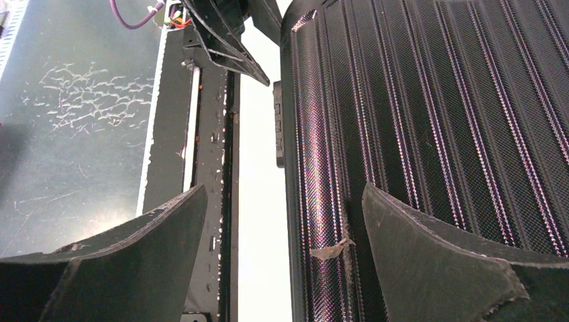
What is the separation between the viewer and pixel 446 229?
90mm

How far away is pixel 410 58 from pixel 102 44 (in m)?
0.587

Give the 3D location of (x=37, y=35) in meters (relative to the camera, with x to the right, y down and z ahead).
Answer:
(-0.513, -0.258, 0.590)

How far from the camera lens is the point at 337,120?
0.556 feet

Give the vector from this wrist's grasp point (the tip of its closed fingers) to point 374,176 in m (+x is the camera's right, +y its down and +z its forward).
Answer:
(0.048, -0.009, 0.004)

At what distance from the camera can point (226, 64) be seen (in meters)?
0.346

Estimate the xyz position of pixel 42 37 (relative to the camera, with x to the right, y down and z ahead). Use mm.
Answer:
(-500, -254, 586)

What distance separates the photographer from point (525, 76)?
159 millimetres

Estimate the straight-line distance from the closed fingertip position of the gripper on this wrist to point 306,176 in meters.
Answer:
0.022

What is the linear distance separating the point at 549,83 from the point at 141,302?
21.5 cm

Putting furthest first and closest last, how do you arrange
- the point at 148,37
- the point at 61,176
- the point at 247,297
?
the point at 148,37 > the point at 61,176 > the point at 247,297

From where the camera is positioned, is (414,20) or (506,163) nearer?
(506,163)

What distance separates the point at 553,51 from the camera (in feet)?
0.534

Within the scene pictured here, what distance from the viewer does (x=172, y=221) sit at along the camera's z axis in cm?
10.4

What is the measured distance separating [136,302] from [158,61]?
1.675 ft

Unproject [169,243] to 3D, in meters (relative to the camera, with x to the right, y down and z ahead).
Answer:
(-0.041, 0.029, 0.101)

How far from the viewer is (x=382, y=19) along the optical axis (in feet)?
0.621

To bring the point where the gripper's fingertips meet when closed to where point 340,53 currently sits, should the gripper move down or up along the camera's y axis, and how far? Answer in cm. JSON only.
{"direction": "up", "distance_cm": 8.6}

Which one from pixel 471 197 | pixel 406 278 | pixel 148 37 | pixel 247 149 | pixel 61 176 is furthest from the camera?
pixel 148 37

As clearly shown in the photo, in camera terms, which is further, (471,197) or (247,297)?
(247,297)

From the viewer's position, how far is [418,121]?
0.524ft

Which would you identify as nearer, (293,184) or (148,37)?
(293,184)

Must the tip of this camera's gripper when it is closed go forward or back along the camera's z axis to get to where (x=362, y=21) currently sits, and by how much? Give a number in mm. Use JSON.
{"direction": "forward", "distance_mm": 42}

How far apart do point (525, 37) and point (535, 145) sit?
70mm

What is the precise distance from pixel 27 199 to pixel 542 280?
1.992 feet

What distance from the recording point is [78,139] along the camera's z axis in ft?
1.558

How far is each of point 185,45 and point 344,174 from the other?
0.453 m
